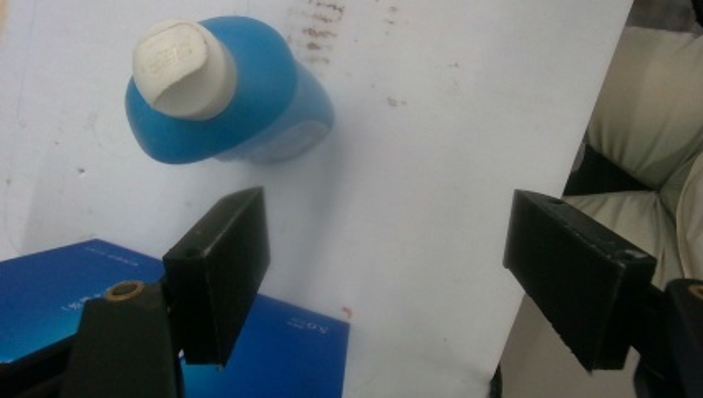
The z-distance from the camera to the bottle seen at <241, 100> is 14 centimetres.
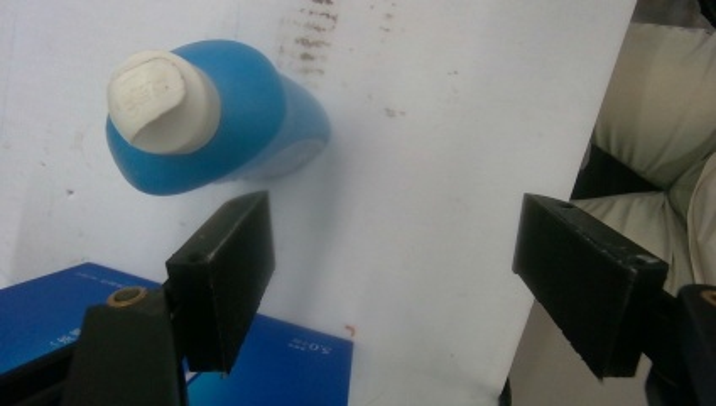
The z-distance from the camera to the spot at <233, 163> is 14 centimetres.
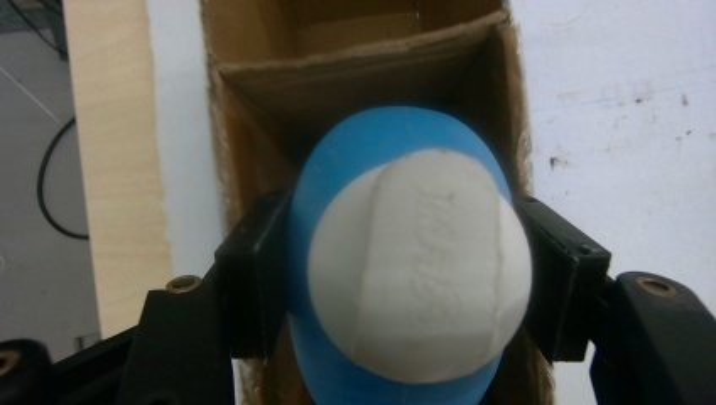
The z-distance from the camera to the spot at <159, 125> is 30 centimetres.
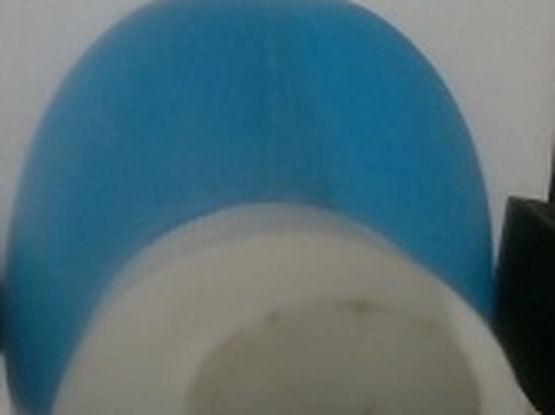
The z-distance from the camera to the spot at <503, 11> is 24 centimetres.
